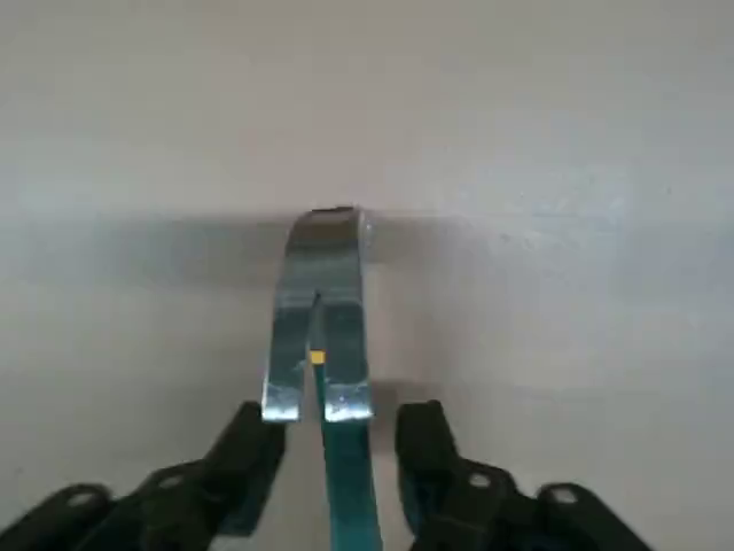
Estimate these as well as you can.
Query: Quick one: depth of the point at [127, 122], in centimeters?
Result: 18.2 centimeters
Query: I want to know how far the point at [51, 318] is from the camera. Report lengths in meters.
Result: 0.191 meters
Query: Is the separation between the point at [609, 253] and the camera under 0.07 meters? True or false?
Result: false
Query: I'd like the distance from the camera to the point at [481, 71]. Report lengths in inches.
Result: 6.9 inches
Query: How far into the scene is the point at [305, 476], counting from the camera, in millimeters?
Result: 191 millimeters
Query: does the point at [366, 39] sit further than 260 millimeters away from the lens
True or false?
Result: false
